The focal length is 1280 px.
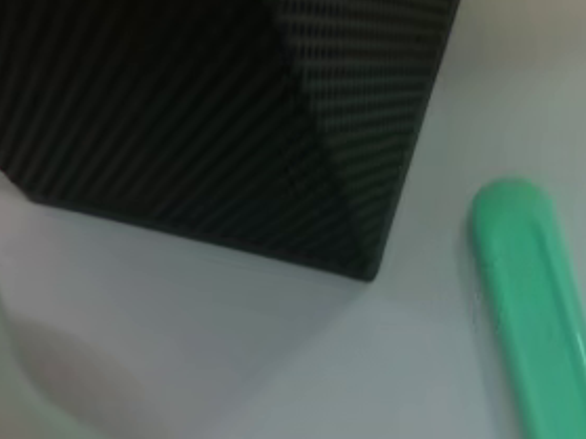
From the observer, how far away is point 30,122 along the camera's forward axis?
206mm

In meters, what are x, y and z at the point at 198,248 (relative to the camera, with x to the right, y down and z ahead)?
(-0.018, 0.005, 0.243)

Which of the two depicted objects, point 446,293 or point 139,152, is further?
point 446,293

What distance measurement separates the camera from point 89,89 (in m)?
0.185

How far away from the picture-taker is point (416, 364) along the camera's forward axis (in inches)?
8.95

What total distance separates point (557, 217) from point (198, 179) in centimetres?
6.9

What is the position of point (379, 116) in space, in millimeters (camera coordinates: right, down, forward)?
(14, -17, 207)

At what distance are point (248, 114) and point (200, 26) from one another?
2.4 centimetres

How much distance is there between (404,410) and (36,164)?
7.7 cm

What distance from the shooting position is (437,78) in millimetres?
248

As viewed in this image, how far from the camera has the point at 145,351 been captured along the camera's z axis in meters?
0.237

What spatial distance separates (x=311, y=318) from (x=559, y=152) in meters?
0.056

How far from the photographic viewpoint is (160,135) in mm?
194

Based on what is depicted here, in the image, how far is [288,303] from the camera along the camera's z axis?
236mm

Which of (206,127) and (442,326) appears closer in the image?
(206,127)

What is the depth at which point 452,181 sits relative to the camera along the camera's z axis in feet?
0.786

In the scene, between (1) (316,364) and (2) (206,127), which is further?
(1) (316,364)

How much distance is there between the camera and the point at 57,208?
25.1 cm

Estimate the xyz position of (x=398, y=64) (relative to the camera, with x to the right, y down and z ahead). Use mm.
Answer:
(17, -26, 212)

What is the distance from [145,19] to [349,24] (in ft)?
0.105
